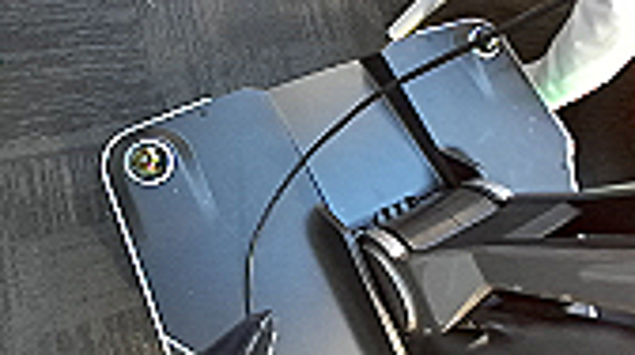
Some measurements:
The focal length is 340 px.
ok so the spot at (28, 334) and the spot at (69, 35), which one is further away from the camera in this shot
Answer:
Looking at the spot at (28, 334) and the spot at (69, 35), the one further back is the spot at (69, 35).
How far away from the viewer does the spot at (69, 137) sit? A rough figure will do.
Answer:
The spot at (69, 137) has a depth from the camera of 60 centimetres.
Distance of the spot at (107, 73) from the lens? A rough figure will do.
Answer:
Measured from the camera, the spot at (107, 73) is 64 centimetres away.
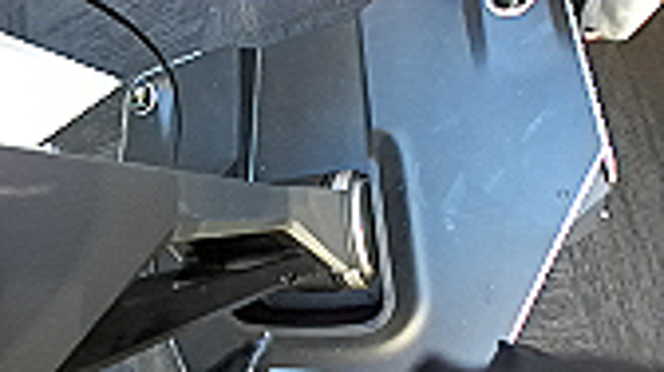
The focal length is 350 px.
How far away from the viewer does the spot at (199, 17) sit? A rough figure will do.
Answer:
The spot at (199, 17) has a depth from the camera of 86 centimetres.
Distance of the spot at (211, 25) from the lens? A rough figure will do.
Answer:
Measured from the camera, the spot at (211, 25) is 84 centimetres away.
